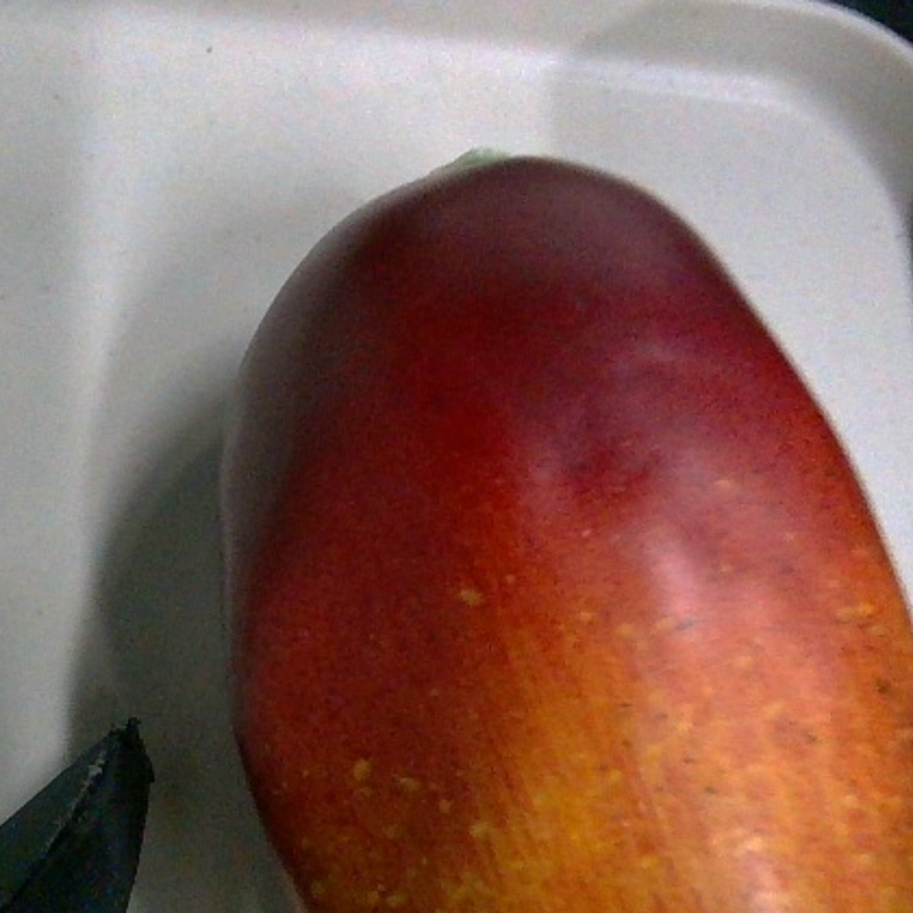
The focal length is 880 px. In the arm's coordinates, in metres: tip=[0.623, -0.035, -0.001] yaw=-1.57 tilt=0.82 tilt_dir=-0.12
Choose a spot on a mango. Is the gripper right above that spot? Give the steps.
Mango: pixel (594, 631)
Spot straight below the gripper: (495, 738)
Error right in the picture ≈ -0.002 m
Error up in the picture ≈ 0.004 m
Picture right, in the arm's axes = (cos(yaw), sin(yaw)) = (cos(-1.57), sin(-1.57)) = (0.001, -1.000)
Picture up, in the arm's axes = (-sin(yaw), cos(yaw)) = (1.000, 0.001)
Move = error right × picture right + error up × picture up = -0.002 × (0.001, -1.000) + 0.004 × (1.000, 0.001) = (0.004, 0.002) m
Goal = tip + move = (0.623, -0.035) + (0.004, 0.002) = (0.627, -0.033) m
Distance to move = √(0.004² + 0.002²) = 0.004 m
Lined up (within 0.02 m)? 0.004 < 0.02, so yes
